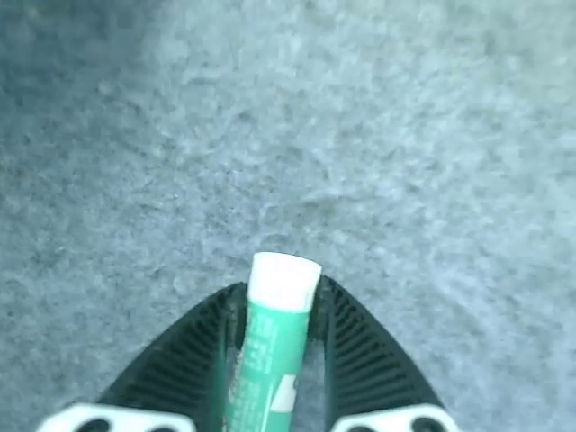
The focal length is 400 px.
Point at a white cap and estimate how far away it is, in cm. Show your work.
Position in the image: (284, 283)
Opposite edges: (250, 274), (315, 290)
Size in the image = sqrt((315 - 250)**2 + (290 - 274)**2) = 67 px
Real size ~ 2.0 cm
Depth = focal length * real size / size in the image = 400 * 2.0 / 67 = 11.9 cm
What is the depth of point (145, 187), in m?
0.14
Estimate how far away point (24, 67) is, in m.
0.14
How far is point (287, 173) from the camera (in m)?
0.13
